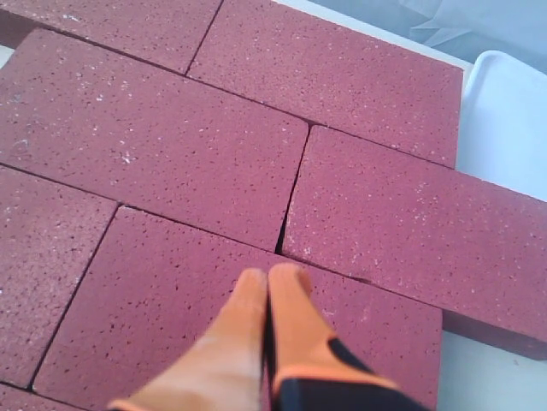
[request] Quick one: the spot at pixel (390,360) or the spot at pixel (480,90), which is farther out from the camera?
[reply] the spot at pixel (480,90)
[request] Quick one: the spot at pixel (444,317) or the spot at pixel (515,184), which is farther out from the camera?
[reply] the spot at pixel (515,184)
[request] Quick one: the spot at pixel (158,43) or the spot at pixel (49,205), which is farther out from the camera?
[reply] the spot at pixel (158,43)
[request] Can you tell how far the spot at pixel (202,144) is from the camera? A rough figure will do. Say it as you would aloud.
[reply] thirty-two centimetres
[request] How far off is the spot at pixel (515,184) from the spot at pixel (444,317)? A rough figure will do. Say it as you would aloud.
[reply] eighteen centimetres
